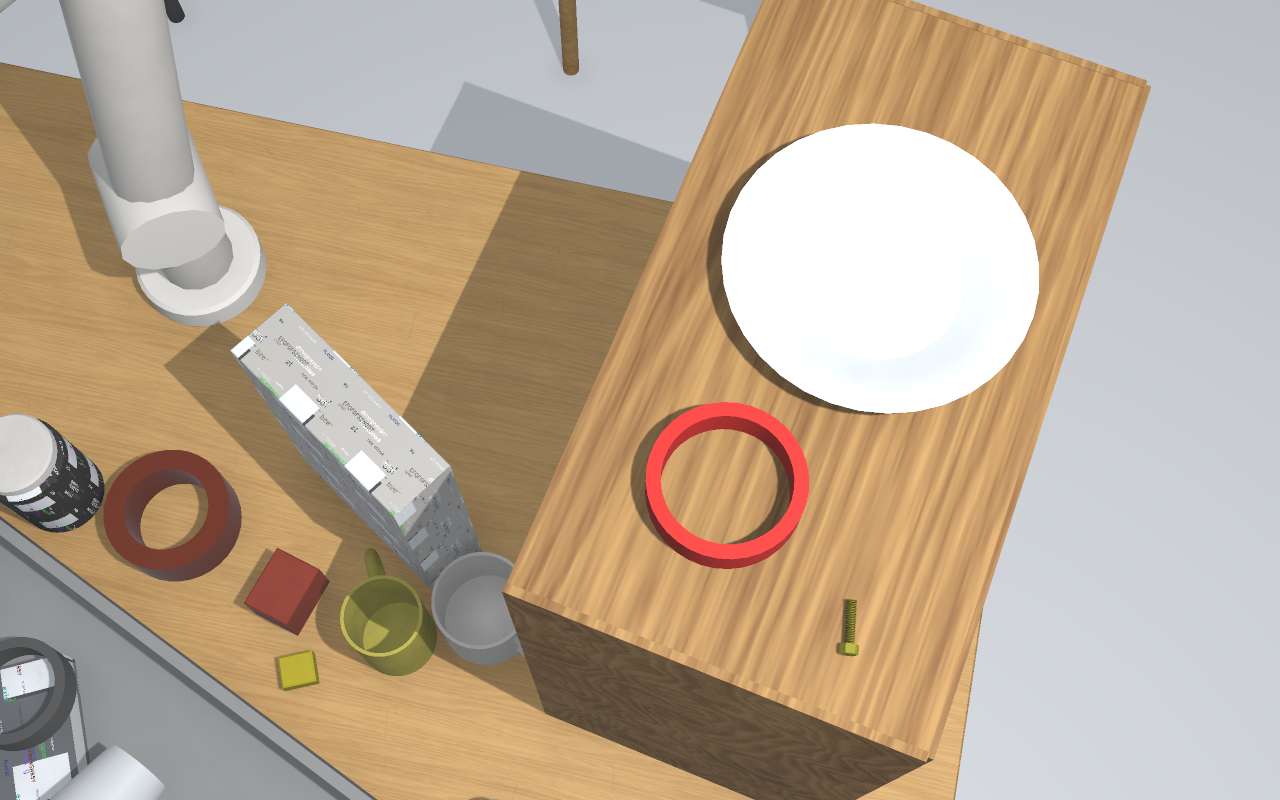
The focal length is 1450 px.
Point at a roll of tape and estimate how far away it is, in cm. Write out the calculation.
Pixel: (742, 423)
Edge pixels: (727, 402), (727, 568)
Apparent size = 568 - 402 = 166 px
True size ≈ 9.6 cm
Distance = focal length · true size / apparent size = 1450 · 9.6 / 166 = 83.9 cm
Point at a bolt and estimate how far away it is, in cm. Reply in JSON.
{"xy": [850, 630], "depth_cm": 81.5}
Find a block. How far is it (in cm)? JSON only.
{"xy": [298, 670], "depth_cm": 130.6}
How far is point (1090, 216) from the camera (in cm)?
91.2
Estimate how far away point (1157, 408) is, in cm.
230.5
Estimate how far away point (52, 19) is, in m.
2.520
